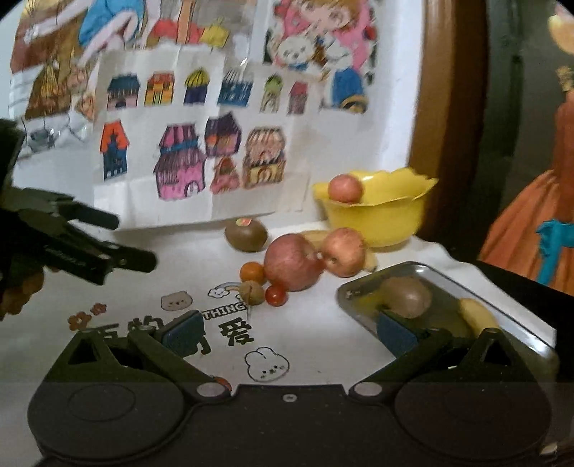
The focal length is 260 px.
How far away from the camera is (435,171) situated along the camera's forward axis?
0.49m

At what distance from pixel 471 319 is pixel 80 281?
1.694 feet

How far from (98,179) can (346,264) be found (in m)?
0.36

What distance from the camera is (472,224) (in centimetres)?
64.2

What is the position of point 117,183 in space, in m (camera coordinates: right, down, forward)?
(-0.241, -0.091, 0.313)

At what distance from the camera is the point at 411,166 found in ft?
1.74

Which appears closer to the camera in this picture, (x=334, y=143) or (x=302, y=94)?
(x=302, y=94)

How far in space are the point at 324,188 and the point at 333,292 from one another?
23.4cm

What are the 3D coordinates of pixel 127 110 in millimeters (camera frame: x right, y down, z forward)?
(-216, -183, 276)

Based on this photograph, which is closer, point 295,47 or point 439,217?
point 295,47

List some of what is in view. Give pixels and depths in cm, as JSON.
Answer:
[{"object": "brown kiwi", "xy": [246, 234], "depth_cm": 38.6}, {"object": "pinkish-red apple", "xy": [344, 188], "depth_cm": 46.6}, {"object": "yellow bowl", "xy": [377, 219], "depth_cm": 38.3}, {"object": "white printed cloth", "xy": [323, 323], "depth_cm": 28.8}]

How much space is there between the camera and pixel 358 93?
1.531 ft

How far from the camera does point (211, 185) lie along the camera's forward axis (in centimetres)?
38.7

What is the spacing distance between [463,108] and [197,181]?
589 millimetres

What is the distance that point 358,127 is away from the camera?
50.9 cm

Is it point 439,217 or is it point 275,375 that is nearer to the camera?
point 275,375

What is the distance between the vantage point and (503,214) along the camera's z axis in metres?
0.58

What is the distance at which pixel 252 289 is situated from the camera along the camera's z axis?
298 millimetres
